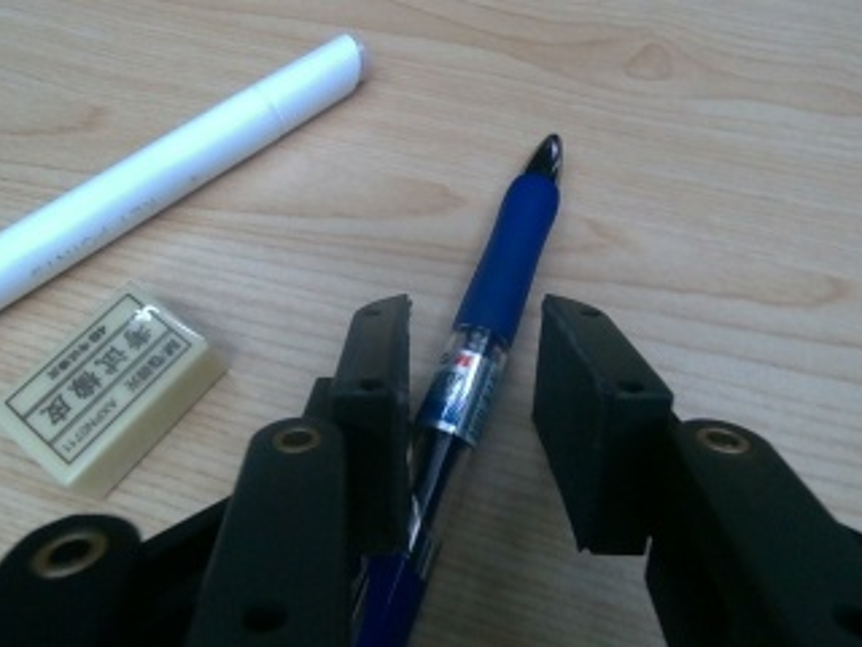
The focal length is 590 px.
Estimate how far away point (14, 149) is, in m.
0.14
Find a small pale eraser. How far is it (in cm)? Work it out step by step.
Pixel: (95, 408)
Edge pixels: (65, 344), (158, 438)
Apparent size = √((158 − 65)² + (438 − 344)²) = 132 px
Physical size ≈ 2.3 cm
Depth = focal length × physical size / apparent size = 590 × 2.3 / 132 = 10.3 cm
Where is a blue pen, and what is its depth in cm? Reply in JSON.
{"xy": [453, 405], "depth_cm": 10.0}
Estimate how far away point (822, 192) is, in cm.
13.4
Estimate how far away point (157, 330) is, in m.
0.10
